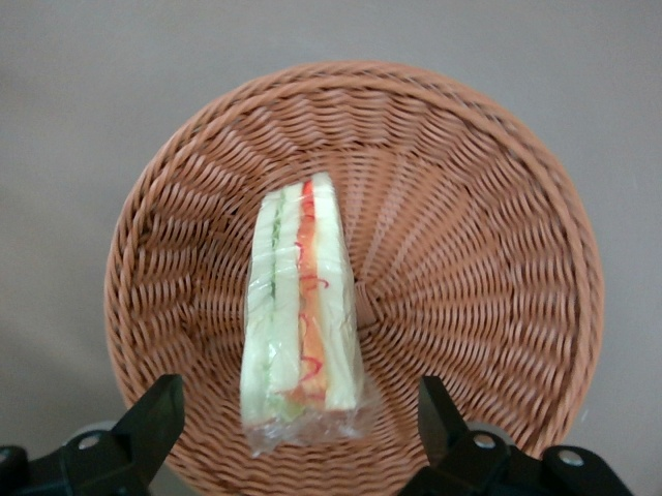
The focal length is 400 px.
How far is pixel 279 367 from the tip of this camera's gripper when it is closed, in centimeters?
1.8

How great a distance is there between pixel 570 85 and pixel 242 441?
32.9 cm

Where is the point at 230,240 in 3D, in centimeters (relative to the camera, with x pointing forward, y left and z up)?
(27.5, 7.1, 0.9)

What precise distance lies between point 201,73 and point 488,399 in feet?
0.970

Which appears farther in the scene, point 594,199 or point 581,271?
point 594,199

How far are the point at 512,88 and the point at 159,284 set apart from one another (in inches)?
10.48

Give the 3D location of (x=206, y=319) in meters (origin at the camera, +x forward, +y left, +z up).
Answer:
(0.282, 0.090, -0.047)

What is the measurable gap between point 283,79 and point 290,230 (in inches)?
3.27

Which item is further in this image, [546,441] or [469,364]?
[469,364]

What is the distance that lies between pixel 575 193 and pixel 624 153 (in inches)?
3.40

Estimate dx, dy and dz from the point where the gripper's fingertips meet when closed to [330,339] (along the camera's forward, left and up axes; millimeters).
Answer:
(18, -11, 14)

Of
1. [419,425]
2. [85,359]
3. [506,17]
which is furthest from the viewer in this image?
[85,359]

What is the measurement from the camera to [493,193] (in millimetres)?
252

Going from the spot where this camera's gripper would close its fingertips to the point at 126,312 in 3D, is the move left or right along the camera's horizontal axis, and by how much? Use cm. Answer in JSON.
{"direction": "left", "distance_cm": 11.2}

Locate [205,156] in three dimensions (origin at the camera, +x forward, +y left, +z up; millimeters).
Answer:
(236, 76, 57)

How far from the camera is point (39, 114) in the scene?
277 mm

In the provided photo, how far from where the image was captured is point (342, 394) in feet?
0.565

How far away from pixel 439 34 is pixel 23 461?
0.295 meters

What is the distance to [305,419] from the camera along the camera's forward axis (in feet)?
0.575

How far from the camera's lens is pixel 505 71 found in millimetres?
265

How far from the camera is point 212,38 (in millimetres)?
267

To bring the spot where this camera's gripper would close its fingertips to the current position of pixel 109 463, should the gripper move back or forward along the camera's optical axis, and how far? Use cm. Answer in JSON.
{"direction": "back", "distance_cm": 6.8}

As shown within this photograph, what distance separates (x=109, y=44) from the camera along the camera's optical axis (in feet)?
0.884

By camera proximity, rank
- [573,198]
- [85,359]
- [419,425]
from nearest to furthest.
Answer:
[419,425] → [573,198] → [85,359]

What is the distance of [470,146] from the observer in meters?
0.236

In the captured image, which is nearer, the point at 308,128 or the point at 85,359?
the point at 308,128

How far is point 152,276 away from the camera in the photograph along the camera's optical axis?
253 millimetres
